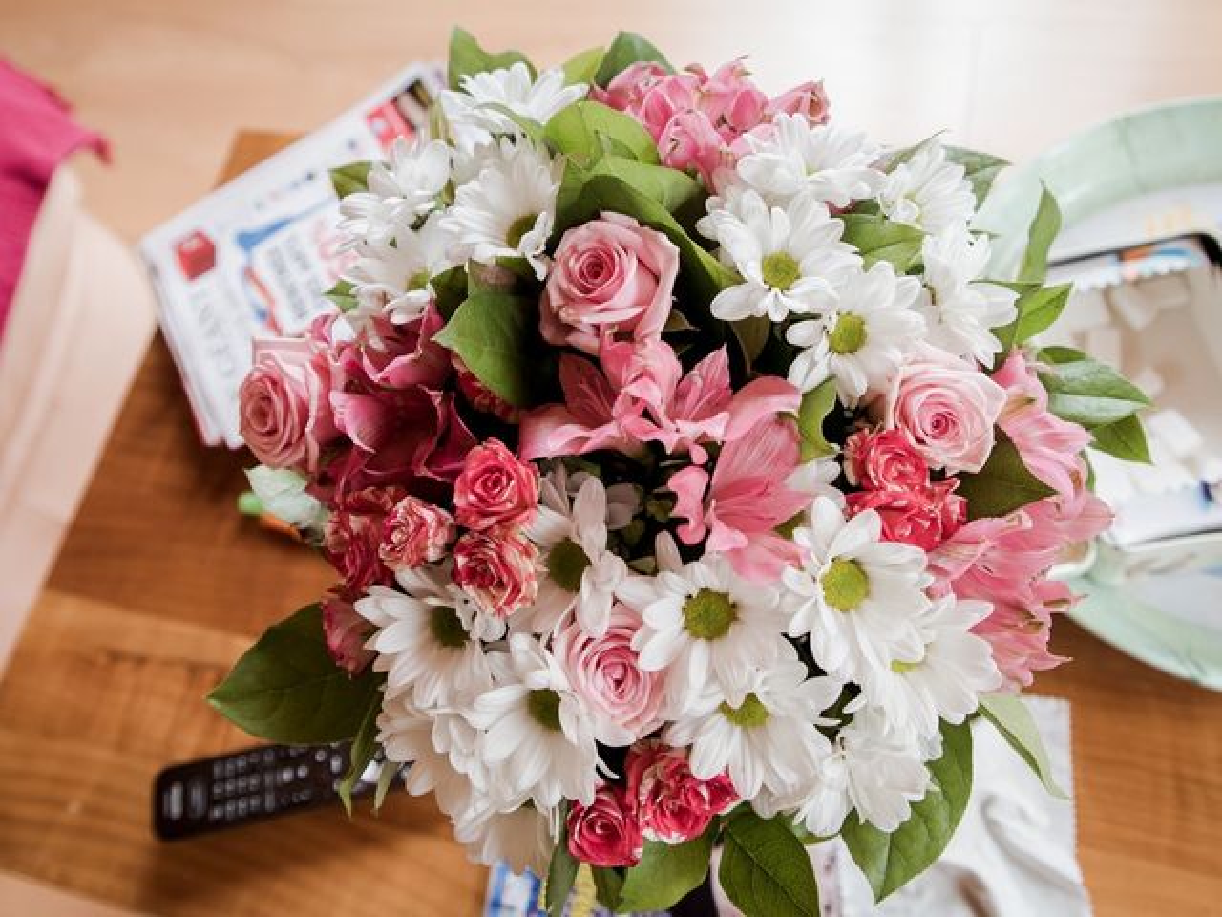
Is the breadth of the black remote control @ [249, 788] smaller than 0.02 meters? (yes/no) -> No.
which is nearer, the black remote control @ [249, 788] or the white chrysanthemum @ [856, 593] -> The white chrysanthemum.
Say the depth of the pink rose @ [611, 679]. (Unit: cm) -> 60.4 centimeters.
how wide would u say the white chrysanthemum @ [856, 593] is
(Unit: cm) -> 6.3 centimeters.
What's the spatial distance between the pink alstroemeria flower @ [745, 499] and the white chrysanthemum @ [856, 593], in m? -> 0.053 meters.
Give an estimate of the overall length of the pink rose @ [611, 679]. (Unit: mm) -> 48 millimeters.
